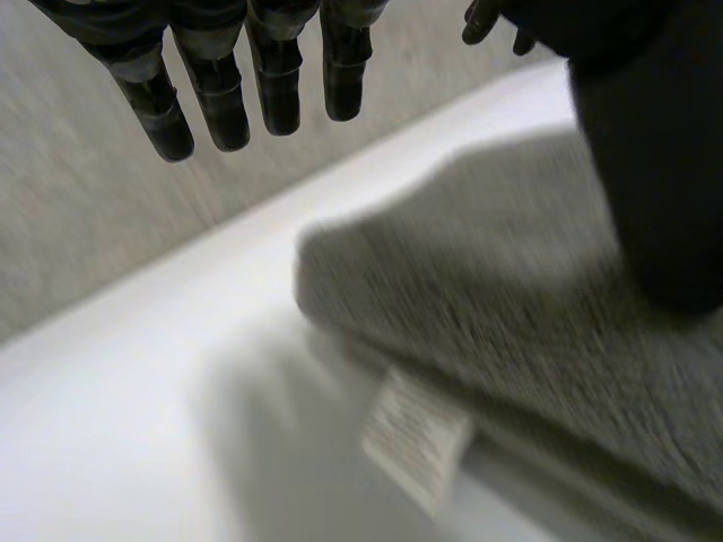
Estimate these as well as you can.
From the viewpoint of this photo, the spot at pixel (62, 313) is 51.2 centimeters away.
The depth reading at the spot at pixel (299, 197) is 58.2 centimeters.
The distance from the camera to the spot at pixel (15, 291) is 49.0 centimeters.
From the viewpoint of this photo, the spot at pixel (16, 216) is 48.0 centimeters away.
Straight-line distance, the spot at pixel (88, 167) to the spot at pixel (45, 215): 7.1 centimeters.
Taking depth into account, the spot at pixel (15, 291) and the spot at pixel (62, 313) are 5.1 centimeters apart.
